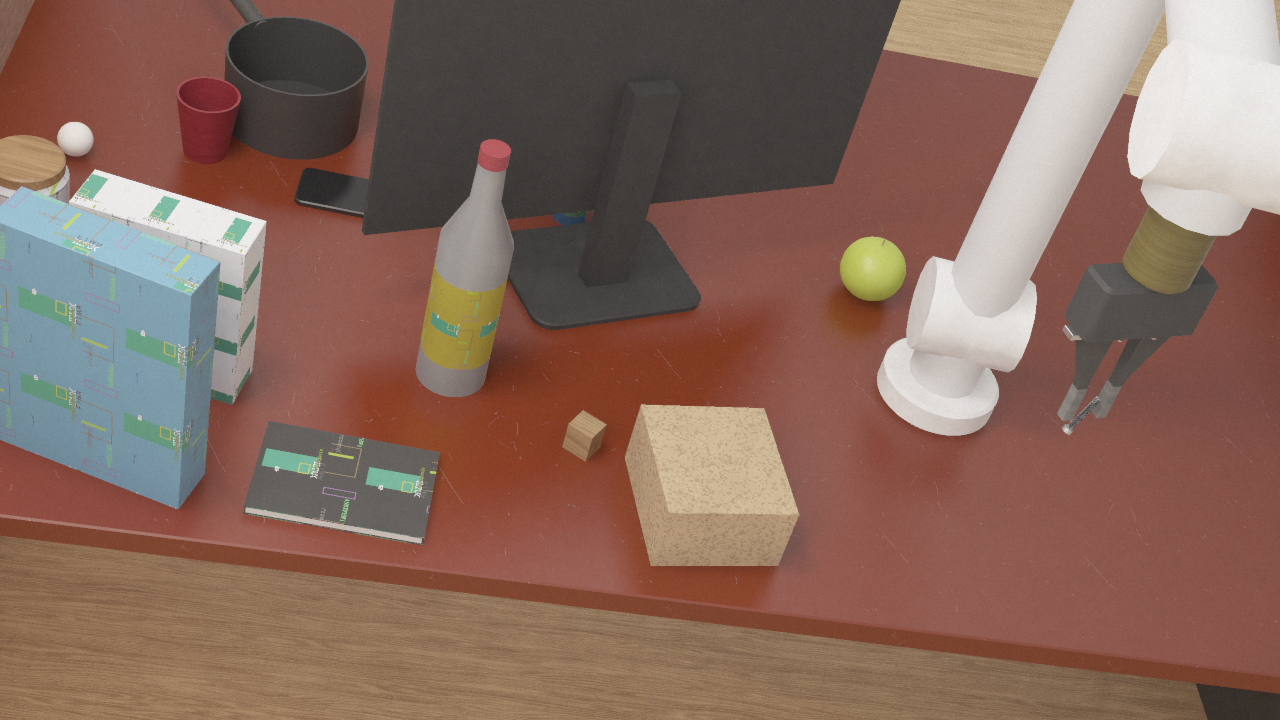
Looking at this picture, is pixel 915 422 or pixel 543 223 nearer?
pixel 915 422

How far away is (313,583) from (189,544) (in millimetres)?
962

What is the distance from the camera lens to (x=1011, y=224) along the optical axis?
5.815ft

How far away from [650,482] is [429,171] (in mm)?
406

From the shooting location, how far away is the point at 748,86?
1905 millimetres

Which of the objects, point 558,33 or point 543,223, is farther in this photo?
point 543,223

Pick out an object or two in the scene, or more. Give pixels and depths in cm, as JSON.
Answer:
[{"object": "ball", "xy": [75, 139], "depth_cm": 194.0}, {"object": "box", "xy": [709, 486], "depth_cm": 168.3}]

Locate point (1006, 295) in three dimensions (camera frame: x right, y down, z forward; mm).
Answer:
(397, -70, 1837)

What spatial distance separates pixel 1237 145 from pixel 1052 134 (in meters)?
0.483

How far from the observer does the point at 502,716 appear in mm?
2444

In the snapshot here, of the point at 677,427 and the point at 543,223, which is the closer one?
the point at 677,427

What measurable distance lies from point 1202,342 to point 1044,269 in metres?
0.221

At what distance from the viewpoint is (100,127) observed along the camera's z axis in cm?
201.7

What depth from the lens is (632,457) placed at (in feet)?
5.819

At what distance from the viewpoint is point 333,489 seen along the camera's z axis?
5.464ft

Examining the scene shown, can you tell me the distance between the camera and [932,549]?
1804mm

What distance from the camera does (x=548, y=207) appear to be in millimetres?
1903

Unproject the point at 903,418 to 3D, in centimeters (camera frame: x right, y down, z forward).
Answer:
(30.2, 6.7, 194.3)
